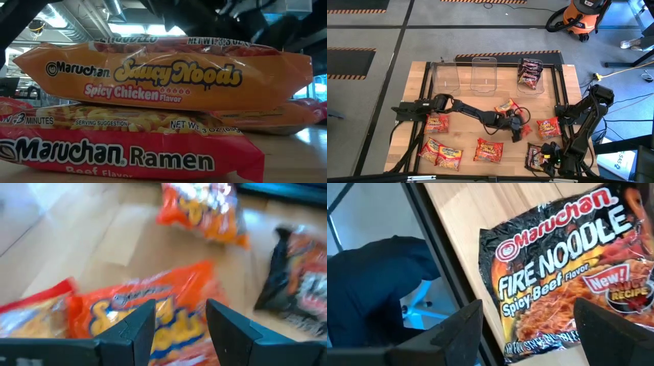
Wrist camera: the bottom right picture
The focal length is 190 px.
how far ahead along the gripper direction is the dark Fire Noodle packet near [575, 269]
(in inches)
0.7 in
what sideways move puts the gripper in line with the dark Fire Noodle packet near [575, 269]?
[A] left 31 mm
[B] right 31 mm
B
